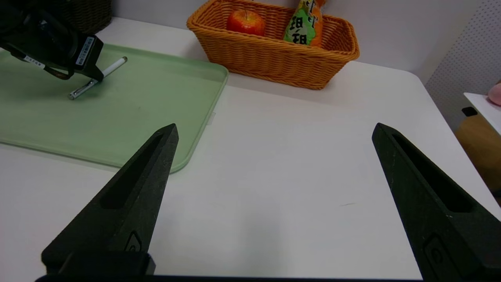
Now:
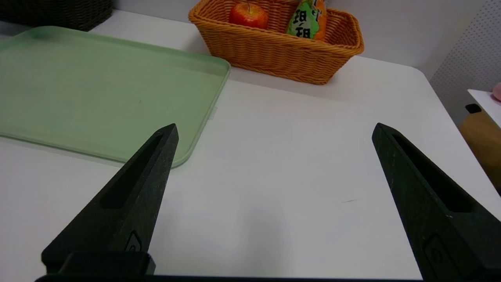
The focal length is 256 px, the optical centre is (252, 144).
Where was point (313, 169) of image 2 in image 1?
[310, 173]
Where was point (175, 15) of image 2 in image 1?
[174, 22]
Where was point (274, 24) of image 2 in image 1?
[271, 31]
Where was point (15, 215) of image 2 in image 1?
[15, 221]
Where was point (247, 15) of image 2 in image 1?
[245, 22]
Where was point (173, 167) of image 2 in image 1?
[172, 170]
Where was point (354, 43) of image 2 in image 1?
[350, 49]
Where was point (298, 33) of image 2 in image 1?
[295, 40]
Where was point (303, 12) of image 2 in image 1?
[300, 19]
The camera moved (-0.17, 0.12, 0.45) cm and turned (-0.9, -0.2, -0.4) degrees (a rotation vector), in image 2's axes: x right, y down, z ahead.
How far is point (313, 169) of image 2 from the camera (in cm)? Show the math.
Same point in image 1: (310, 173)
Lens distortion: small
Corrected for the turn = (310, 173) rotated by (0.9, 0.2, 0.4) degrees = (311, 169)
Disparity in x = 311 − 313 = -2 px, too small to triangulate
Estimated depth ≈ 32.3 cm
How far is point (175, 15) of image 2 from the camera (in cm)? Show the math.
Same point in image 1: (174, 22)
Lens distortion: small
Corrected for the turn = (174, 22) rotated by (0.9, 0.2, 0.4) degrees = (175, 17)
Disparity in y = 17 − 15 = 2 px, too small to triangulate
Estimated depth ≈ 60.0 cm
